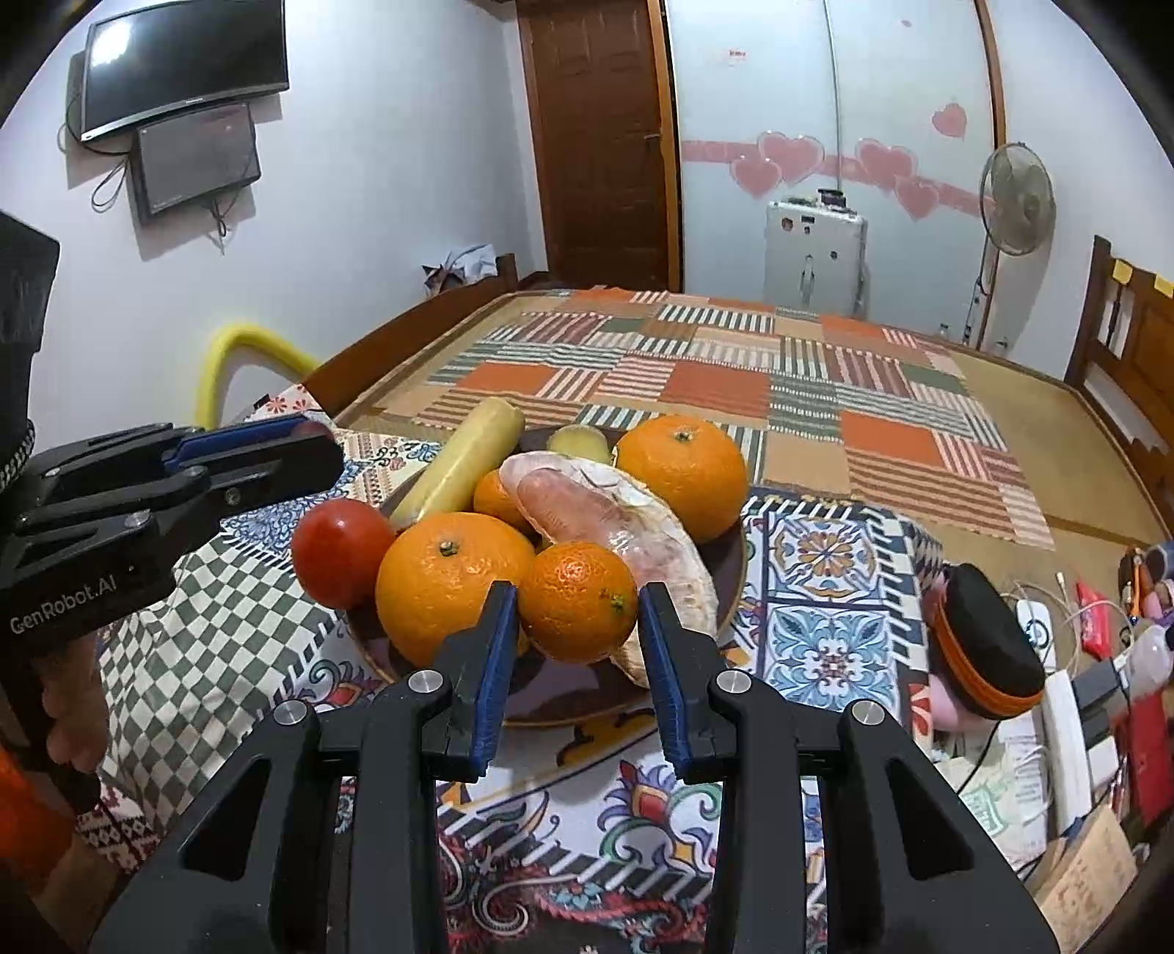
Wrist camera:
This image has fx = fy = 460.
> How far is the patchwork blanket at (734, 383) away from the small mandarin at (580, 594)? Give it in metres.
0.733 m
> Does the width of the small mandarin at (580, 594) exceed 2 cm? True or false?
True
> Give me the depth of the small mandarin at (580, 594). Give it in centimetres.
10.9 cm
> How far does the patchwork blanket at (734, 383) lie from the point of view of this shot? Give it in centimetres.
75.2 cm
